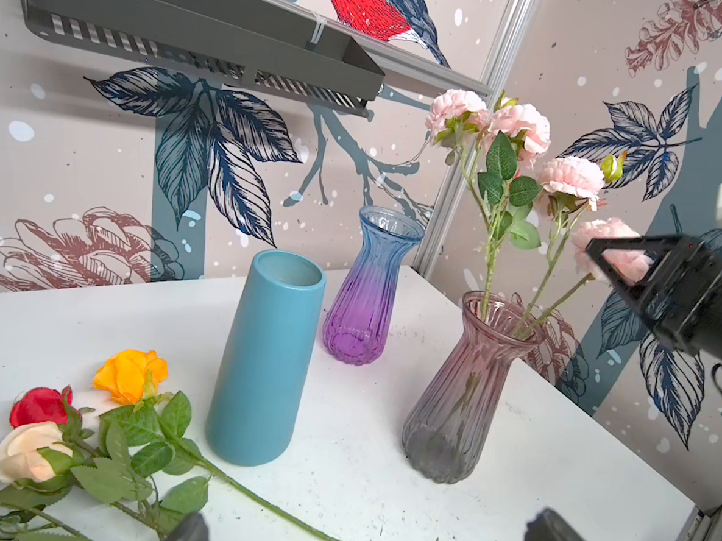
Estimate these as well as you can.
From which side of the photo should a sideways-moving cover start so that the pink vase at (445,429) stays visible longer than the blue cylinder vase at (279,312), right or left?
left

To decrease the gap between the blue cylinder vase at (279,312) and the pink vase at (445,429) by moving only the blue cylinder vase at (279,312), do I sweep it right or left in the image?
right

